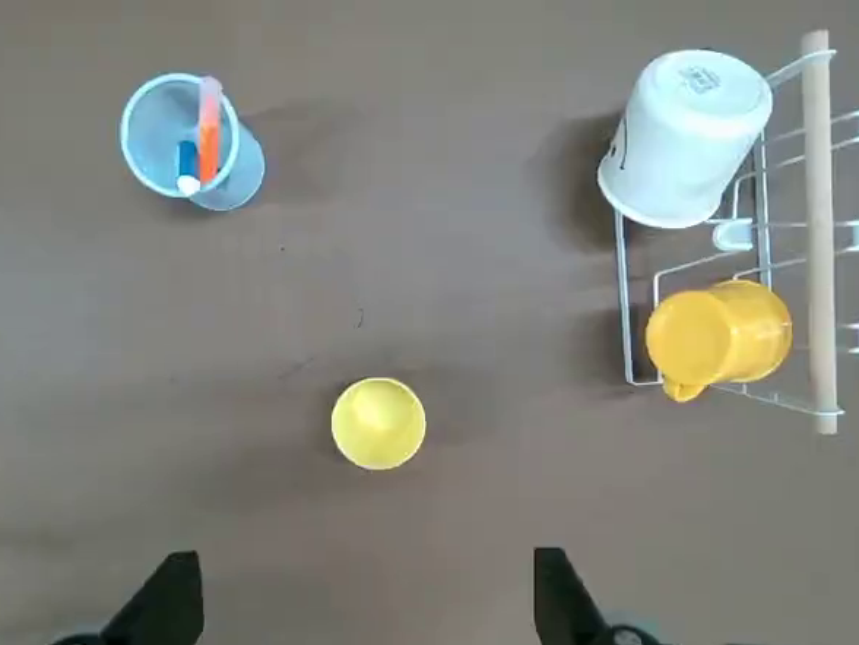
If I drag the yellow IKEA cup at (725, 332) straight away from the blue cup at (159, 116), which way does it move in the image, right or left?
Right
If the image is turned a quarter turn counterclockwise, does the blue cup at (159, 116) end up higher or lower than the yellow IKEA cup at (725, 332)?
Lower
